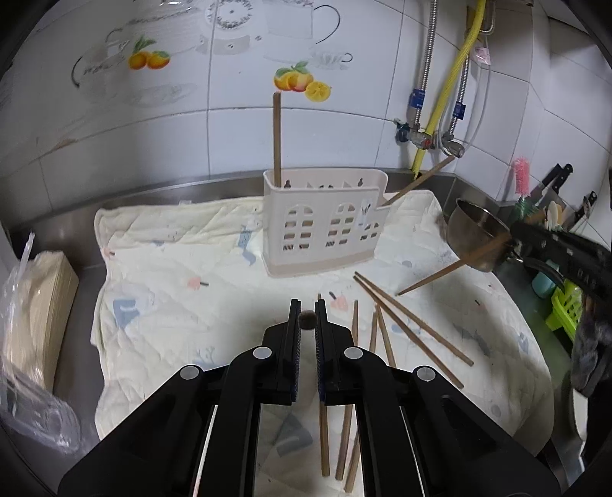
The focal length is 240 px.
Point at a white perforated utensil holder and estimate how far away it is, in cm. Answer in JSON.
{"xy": [324, 221], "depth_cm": 30.9}
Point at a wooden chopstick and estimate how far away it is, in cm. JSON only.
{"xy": [415, 318], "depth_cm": 30.7}
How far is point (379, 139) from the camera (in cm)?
43.5
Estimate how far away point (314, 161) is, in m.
0.414
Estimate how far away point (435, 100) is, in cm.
40.7
